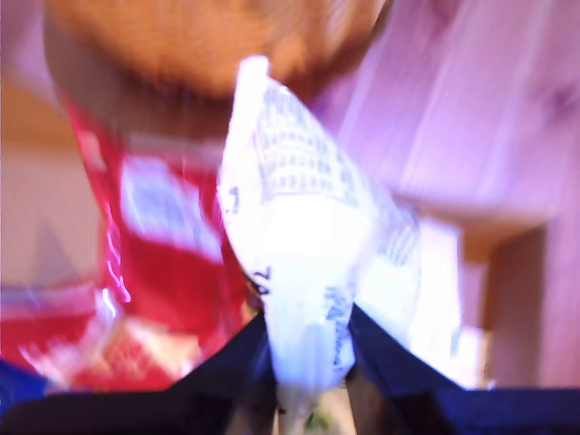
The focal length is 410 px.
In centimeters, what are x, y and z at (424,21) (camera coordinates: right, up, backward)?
(9.9, 15.6, -31.9)

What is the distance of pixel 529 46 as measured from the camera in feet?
1.008

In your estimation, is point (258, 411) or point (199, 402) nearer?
point (199, 402)

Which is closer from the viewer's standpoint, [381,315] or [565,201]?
[381,315]

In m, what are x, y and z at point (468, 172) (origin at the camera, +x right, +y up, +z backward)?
(0.120, 0.035, -0.287)

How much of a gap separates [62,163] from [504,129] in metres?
0.321

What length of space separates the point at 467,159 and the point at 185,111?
0.684 feet

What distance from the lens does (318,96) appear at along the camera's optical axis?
308 mm

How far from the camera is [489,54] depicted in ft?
1.011

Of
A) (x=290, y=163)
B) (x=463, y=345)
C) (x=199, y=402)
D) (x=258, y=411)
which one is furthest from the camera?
(x=463, y=345)

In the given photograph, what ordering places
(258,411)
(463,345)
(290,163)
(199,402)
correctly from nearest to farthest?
1. (199,402)
2. (258,411)
3. (290,163)
4. (463,345)

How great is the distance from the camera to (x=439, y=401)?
56 mm

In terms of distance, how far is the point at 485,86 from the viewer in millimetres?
302

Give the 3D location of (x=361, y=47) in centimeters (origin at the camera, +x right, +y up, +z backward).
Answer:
(5.0, 13.4, -31.6)

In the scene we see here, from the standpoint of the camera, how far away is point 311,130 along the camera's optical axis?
0.453 ft

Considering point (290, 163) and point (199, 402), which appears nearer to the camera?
point (199, 402)

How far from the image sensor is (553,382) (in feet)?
0.821

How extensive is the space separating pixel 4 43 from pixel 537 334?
45.5cm

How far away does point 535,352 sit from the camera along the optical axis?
0.255 meters

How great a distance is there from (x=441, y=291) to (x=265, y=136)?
186 mm

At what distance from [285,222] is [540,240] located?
0.230 metres

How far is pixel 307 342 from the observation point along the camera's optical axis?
0.307 feet

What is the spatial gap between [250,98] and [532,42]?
27.2 centimetres
